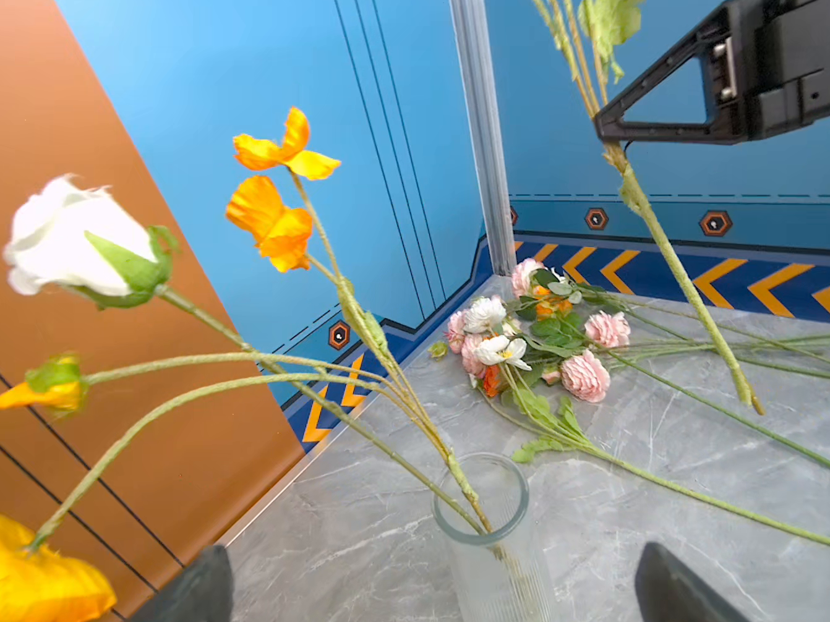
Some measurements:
Prompt: What forward distance along the gripper's pointing direction separates the fingertips from the vase?
Response: around 11.6 centimeters

Prompt: how far from the drooping orange bloom located at (2, 593) are the gripper tips right now
Response: around 17.3 centimeters

Prompt: How far is the vase laterally from where the fingertips are?
Response: right 4.2 centimeters

